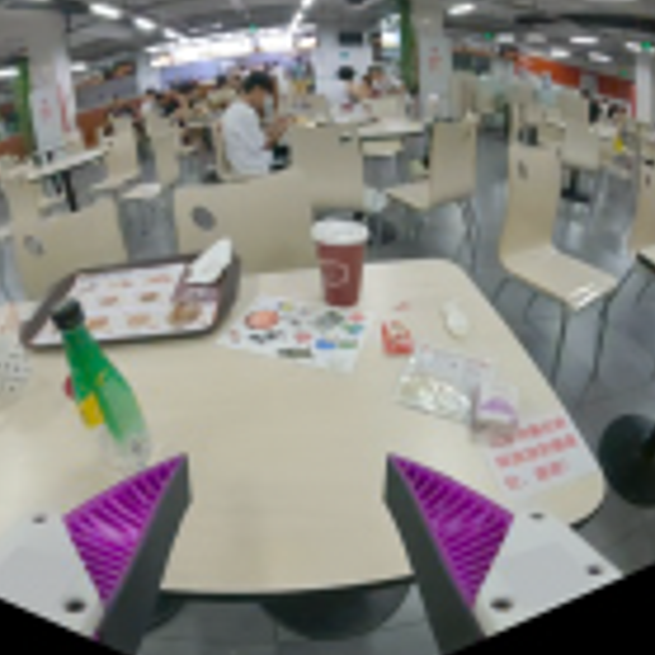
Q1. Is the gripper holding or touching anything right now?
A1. No, its jaws are open and empty.

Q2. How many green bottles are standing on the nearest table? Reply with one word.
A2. One

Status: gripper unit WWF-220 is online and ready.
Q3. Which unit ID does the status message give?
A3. WWF-220

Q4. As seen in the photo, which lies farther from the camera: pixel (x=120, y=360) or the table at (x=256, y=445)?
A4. pixel (x=120, y=360)

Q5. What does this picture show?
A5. A two-jawed gripper with purple ribbed pads faces a food court table holding a tray, a green bottle, a lidded paper cup and some scattered wrappers and paper, with diners and empty chairs behind.

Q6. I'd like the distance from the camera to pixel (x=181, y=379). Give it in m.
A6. roughly 0.548 m

